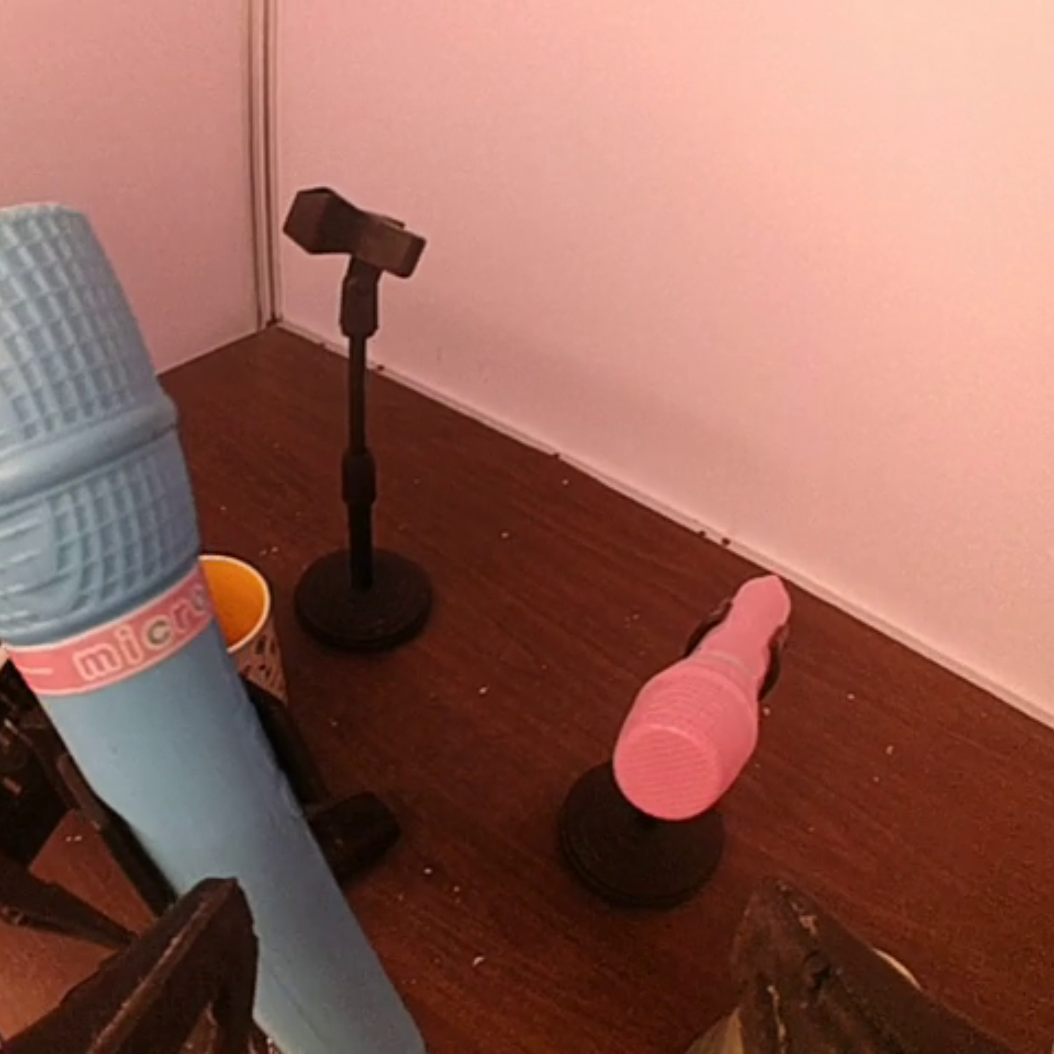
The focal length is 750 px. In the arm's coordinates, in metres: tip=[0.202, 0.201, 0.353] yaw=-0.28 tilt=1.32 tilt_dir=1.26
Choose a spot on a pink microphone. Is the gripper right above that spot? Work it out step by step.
Pink microphone: pixel (659, 795)
Spot straight below the gripper: below the image
Error right in the image ≈ 0.062 m
Error up in the image ≈ 0.079 m
Image right, in the arm's axes = (cos(yaw), sin(yaw)) = (cos(-0.28), sin(-0.28)) = (0.961, -0.276)
Image up, in the arm's axes = (-sin(yaw), cos(yaw)) = (0.276, 0.961)
Move = error right × image right + error up × image up = 0.062 × (0.961, -0.276) + 0.079 × (0.276, 0.961) = (0.081, 0.059) m
New position = tip + move = (0.202, 0.201) + (0.081, 0.059) = (0.283, 0.260) m
Length of the move = √(0.081² + 0.059²) = 0.100 m
Lined up (within 0.02 m)? 0.100 ≥ 0.02, so no
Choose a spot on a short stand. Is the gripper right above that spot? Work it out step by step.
Short stand: pixel (640, 861)
Spot straight below the gripper: below the image
Error right in the image ≈ 0.124 m
Error up in the image ≈ 0.166 m
Image right, in the arm's axes = (cos(yaw), sin(yaw)) = (cos(-0.28), sin(-0.28)) = (0.961, -0.276)
Image up, in the arm's axes = (-sin(yaw), cos(yaw)) = (0.276, 0.961)
Move = error right × image right + error up × image up = 0.124 × (0.961, -0.276) + 0.166 × (0.276, 0.961) = (0.165, 0.125) m
New position = tip + move = (0.202, 0.201) + (0.165, 0.125) = (0.367, 0.326) m
Length of the move = √(0.165² + 0.125²) = 0.207 m
Lined up (within 0.02 m)? 0.207 ≥ 0.02, so no
